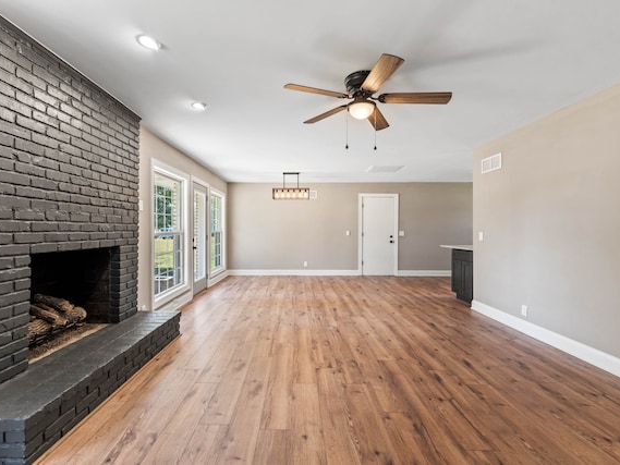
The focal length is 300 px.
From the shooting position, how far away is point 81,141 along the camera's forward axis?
2325 mm

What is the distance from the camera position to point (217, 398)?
81.7 inches

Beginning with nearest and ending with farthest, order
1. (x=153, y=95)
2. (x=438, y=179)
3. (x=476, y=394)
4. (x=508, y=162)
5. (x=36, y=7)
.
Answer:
(x=36, y=7) < (x=476, y=394) < (x=153, y=95) < (x=508, y=162) < (x=438, y=179)

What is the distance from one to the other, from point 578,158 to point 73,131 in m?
4.47

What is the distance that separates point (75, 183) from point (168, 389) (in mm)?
1750

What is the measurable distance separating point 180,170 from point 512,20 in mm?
4203

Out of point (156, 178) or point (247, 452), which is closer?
point (247, 452)

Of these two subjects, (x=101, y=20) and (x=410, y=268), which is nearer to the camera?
(x=101, y=20)

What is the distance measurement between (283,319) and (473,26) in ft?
11.3

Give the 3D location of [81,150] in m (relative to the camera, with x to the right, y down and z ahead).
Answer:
(-1.86, -0.66, 2.33)

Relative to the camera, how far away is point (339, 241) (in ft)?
25.2

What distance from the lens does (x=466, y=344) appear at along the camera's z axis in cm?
316

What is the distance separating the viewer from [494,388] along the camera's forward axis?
2306 millimetres

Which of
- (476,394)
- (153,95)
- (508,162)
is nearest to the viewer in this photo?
(476,394)

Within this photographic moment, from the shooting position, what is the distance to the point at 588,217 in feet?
9.28

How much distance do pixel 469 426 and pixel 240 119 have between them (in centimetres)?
331

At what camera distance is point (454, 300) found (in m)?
5.17

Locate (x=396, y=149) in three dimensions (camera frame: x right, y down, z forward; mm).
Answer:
(1315, -1279, 4624)

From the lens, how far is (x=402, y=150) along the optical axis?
4.69m

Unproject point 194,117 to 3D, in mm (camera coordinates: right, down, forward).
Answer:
(-1265, -1258, 3171)

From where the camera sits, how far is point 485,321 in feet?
12.9

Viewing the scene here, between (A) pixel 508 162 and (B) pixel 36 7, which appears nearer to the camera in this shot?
(B) pixel 36 7

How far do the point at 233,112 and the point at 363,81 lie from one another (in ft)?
4.73
